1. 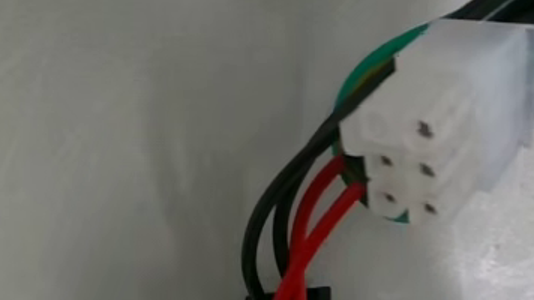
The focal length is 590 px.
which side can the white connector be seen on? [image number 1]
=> right
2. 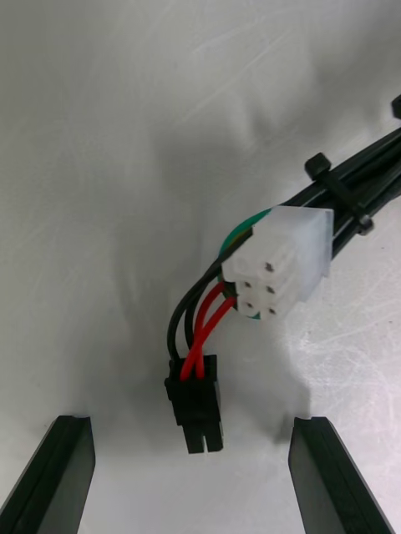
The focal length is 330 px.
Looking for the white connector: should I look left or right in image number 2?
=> right
